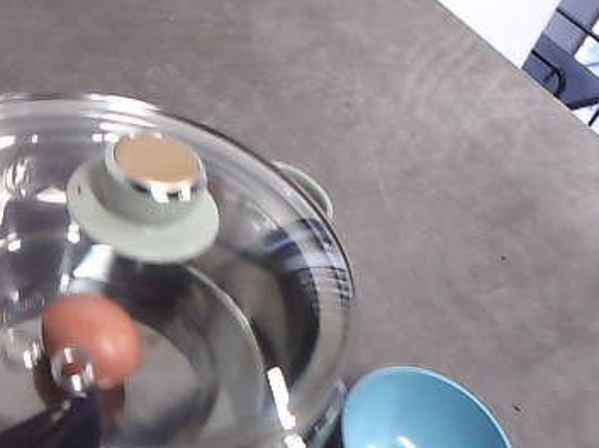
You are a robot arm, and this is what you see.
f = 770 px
If pixels are streamed from the bottom row upward, does the lid arrive after the brown egg at (90, 323)?

yes

Would a gripper entering from the right border of the photo reach the brown egg at (90, 323) sooner than one entering from the left border?

no

Sorting the brown egg at (90, 323) and the lid by pixel row counted from the top, smallest first, which ends up first in the list: the brown egg at (90, 323) or the lid?

the lid

